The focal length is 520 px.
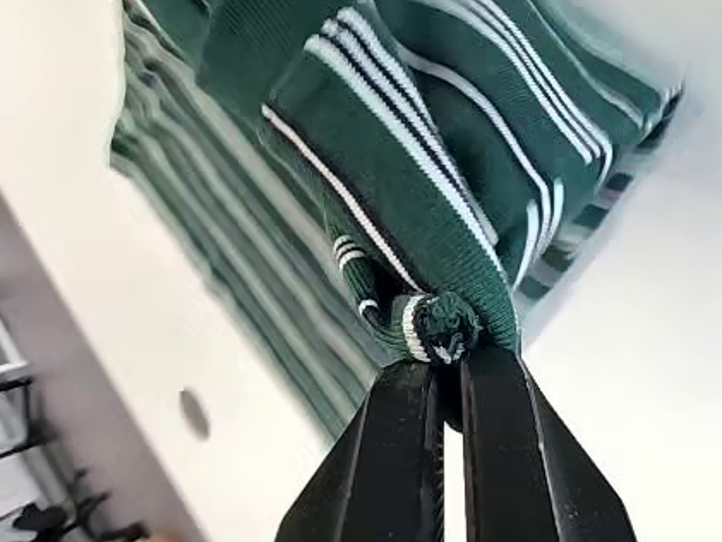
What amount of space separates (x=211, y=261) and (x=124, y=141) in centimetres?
11.3

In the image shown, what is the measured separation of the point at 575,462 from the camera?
6.0cm

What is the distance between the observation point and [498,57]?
0.505ft

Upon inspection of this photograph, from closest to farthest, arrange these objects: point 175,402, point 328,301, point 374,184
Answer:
point 374,184 → point 328,301 → point 175,402

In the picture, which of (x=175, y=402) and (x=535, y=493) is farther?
(x=175, y=402)

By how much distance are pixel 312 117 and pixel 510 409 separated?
0.231 feet

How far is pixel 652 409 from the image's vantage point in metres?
0.176

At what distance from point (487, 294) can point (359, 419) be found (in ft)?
0.113

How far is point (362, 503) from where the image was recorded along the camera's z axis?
57 millimetres

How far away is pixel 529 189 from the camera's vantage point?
14.4cm

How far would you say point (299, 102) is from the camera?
0.359ft

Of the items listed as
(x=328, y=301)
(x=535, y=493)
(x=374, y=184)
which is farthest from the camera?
(x=328, y=301)

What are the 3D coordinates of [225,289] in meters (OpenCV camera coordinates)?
(-0.087, 0.013, 0.351)

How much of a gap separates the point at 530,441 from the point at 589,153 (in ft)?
0.388

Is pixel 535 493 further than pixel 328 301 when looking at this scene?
No

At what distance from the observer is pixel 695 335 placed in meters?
0.162

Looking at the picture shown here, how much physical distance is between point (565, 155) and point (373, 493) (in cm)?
12.5

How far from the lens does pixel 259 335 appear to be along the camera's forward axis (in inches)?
13.26

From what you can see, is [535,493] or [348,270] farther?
[348,270]

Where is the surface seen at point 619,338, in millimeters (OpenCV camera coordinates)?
(95, 24, 180)

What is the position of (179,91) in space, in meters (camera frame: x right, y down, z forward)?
(-0.104, -0.103, 0.333)

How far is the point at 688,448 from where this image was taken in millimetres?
169

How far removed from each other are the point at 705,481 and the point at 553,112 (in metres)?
0.138
